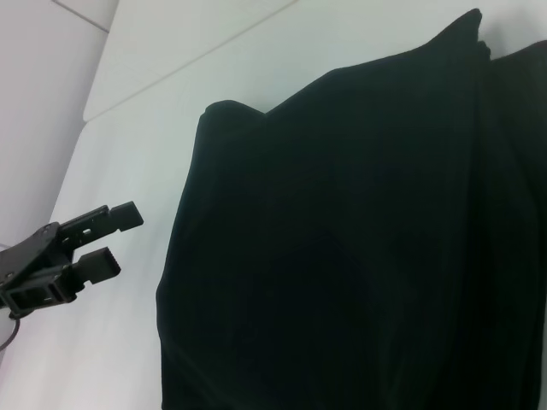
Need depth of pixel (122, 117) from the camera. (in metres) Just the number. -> 0.681
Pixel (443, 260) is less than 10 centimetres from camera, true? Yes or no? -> no
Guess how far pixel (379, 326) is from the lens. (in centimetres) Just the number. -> 24.9
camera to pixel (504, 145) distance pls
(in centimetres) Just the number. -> 23.9
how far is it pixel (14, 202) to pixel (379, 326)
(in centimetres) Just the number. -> 69.9
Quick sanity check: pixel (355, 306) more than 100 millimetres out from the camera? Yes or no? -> yes
